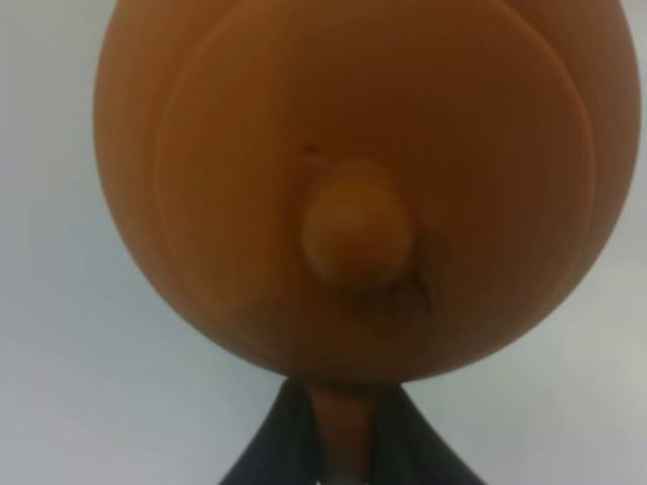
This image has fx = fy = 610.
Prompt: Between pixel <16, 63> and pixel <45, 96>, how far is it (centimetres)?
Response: approximately 1.8 centimeters

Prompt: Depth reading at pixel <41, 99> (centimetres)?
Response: approximately 27.3 centimeters

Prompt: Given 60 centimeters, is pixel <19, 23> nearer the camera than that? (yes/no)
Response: yes

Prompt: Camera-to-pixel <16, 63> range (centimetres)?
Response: approximately 27.0 centimeters

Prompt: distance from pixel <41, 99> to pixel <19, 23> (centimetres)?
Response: approximately 3.3 centimeters

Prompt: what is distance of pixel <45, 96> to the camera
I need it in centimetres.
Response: approximately 27.3 centimeters

